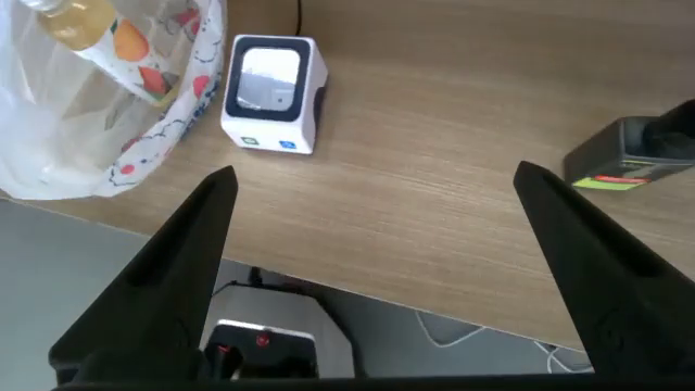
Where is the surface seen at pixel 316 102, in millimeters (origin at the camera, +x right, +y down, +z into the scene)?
(-33, -102, 402)

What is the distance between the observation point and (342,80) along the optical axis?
432 mm

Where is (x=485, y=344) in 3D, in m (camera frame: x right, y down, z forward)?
(0.412, 0.446, 1.032)

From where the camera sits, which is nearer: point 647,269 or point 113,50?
point 647,269

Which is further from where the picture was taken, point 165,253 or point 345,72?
point 345,72

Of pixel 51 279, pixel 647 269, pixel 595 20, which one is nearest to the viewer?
pixel 647 269

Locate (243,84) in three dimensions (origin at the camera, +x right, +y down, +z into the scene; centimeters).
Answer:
(-10.8, -11.6, 37.6)

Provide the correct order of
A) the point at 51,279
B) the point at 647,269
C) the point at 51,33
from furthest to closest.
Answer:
the point at 51,279
the point at 51,33
the point at 647,269

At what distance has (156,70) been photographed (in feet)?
1.380

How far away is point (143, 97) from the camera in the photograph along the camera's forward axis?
1.421ft

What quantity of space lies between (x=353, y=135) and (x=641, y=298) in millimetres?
360

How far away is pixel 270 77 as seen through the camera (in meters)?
0.372

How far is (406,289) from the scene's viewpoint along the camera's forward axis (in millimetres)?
365

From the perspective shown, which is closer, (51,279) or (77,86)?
(77,86)

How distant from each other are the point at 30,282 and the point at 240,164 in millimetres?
1328

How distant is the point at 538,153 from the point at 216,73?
380mm

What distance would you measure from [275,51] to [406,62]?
6.19 inches

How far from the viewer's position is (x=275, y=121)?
366mm

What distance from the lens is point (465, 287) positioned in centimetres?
35.9

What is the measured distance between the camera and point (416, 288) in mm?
364

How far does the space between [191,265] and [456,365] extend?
1.116 metres

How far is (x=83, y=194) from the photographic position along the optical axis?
1.188 ft

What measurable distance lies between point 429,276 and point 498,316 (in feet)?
0.251
